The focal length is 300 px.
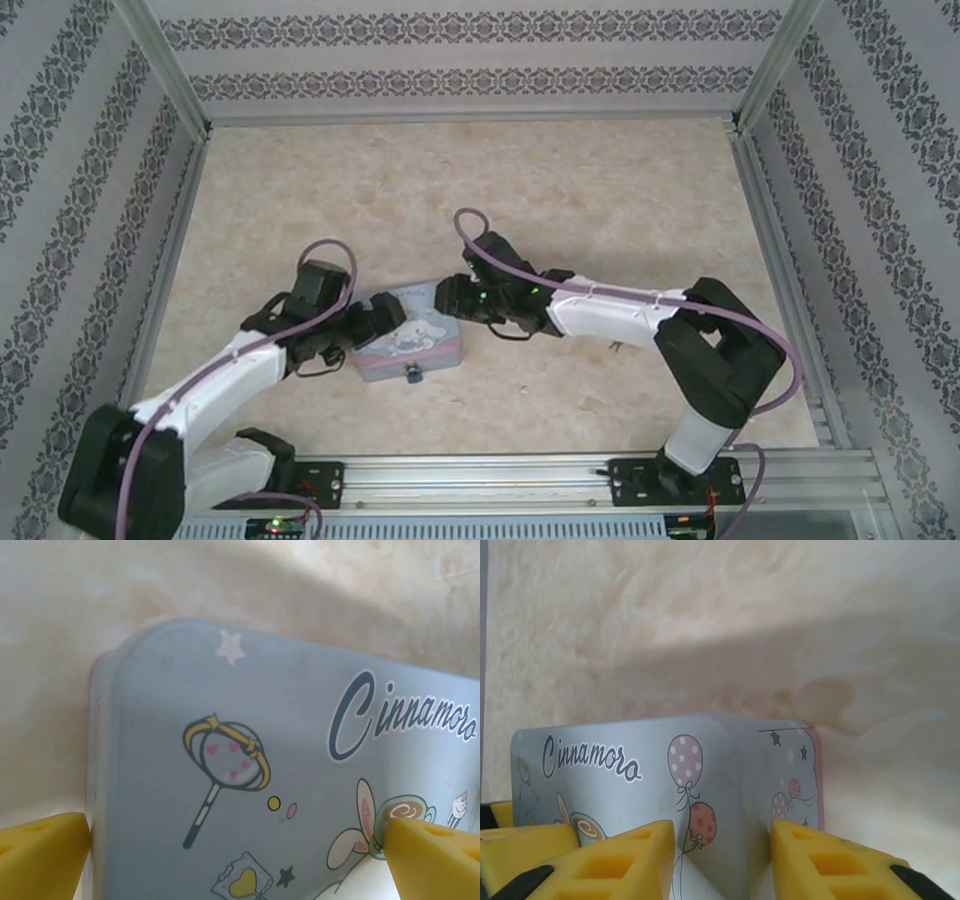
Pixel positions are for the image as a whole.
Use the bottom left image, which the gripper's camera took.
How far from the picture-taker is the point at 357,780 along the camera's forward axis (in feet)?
0.292

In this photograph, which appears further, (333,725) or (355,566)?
(355,566)

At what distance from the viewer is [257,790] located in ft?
0.246

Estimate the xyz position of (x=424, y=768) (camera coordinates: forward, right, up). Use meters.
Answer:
(0.100, 0.065, -0.016)

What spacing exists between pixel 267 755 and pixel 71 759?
0.080 metres

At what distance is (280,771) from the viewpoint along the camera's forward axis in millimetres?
77

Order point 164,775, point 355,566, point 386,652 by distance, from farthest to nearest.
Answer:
point 386,652 → point 355,566 → point 164,775

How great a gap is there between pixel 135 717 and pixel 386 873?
0.100 meters

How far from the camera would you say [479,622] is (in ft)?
0.855

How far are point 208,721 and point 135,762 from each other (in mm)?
18

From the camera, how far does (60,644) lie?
4.09 inches

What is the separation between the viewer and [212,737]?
0.225 ft

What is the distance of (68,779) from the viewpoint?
0.112 m

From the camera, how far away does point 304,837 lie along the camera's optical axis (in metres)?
0.083

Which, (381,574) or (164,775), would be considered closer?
(164,775)

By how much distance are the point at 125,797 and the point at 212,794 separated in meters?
0.019

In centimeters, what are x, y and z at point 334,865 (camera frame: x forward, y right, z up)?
(9.0, 3.1, -4.4)
